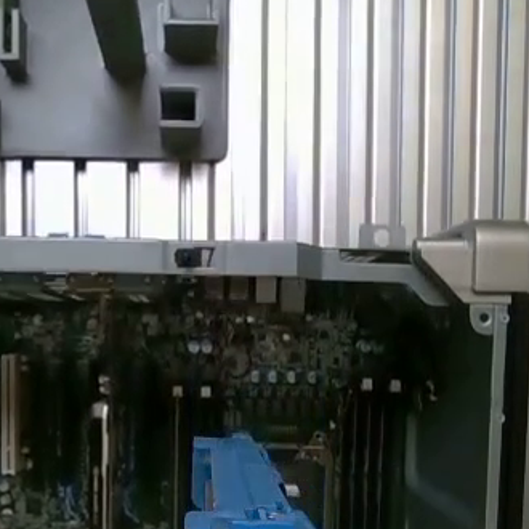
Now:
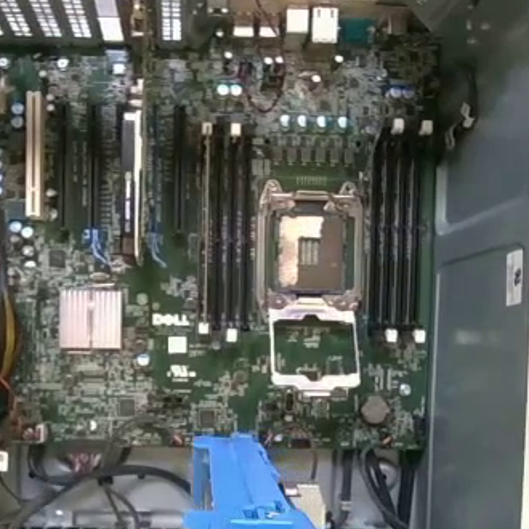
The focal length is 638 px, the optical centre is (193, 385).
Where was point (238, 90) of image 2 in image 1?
[208, 347]
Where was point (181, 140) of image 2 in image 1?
[154, 391]
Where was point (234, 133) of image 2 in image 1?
[205, 396]
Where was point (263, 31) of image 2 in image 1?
[233, 295]
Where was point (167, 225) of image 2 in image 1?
[140, 472]
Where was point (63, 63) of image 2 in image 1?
[38, 318]
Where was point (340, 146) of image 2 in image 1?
[310, 396]
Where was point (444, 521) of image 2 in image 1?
out of view
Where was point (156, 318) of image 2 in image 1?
out of view
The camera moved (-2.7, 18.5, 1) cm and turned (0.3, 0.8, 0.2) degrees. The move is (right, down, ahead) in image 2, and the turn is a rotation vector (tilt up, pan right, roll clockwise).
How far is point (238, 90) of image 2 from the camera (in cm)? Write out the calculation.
Match in image 1: (208, 347)
Lens distortion: small
Without the rotation = (208, 347) rotated by (-0.3, -0.8, -0.2) degrees = (199, 350)
Disparity in y = 350 - 90 = 260 px
Pixels from centre = 350 - 385 = -35 px
Depth = (focal length × move down - pixels from centre × move ahead) / disparity = (638 × 18.5 - (-35) × 1) / 260 = (11803 - (-35)) / 260 = 11838 / 260 = 45.5 cm
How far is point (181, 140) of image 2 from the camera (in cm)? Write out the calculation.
Match in image 1: (154, 391)
Lens distortion: small
Without the rotation = (154, 391) rotated by (-0.3, -0.8, -0.2) degrees = (145, 395)
Disparity in y = 395 - 140 = 255 px
Pixels from centre = 395 - 385 = 10 px
Depth = (focal length × move down - pixels from centre × move ahead) / disparity = (638 × 18.5 - 10 × 1) / 255 = (11803 - 10) / 255 = 11793 / 255 = 46.2 cm
